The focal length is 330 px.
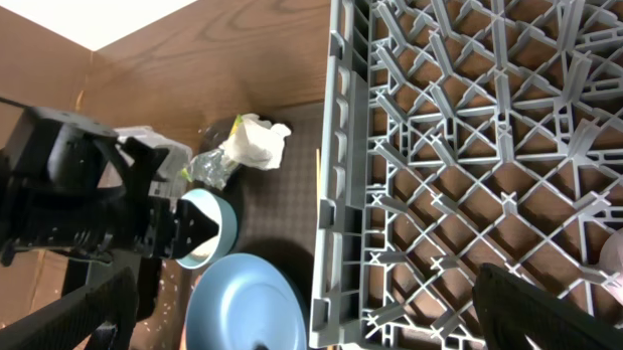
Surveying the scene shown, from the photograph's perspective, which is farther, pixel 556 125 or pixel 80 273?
pixel 80 273

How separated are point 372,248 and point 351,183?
0.078 m

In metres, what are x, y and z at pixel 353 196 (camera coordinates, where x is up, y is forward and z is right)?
(-0.024, 0.371, 0.048)

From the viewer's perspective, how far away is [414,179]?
375 millimetres

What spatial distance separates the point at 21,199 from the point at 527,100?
1.539 ft

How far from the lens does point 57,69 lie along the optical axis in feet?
2.939

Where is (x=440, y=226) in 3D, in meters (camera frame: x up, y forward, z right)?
(-0.056, 0.351, 0.138)

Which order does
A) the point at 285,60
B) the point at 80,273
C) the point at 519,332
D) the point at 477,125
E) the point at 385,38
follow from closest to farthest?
the point at 519,332, the point at 477,125, the point at 385,38, the point at 285,60, the point at 80,273

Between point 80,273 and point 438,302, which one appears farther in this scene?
point 80,273

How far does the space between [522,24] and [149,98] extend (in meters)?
0.713

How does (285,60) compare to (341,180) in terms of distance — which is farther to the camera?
(285,60)

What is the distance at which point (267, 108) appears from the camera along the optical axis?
1.745 feet

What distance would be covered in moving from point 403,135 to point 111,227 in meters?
0.328

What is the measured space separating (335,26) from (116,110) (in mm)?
687

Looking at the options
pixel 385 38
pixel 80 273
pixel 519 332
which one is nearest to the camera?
pixel 519 332

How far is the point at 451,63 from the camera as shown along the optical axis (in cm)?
35.6

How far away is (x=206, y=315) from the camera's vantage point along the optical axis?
0.468 metres

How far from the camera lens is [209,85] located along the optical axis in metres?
0.627

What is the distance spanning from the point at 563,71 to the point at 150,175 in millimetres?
440

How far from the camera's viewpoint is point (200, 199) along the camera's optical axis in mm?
514

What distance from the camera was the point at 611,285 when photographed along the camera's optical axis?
0.800ft

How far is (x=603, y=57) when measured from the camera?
0.301m

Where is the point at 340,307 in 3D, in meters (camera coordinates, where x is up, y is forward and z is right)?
(-0.139, 0.343, 0.031)
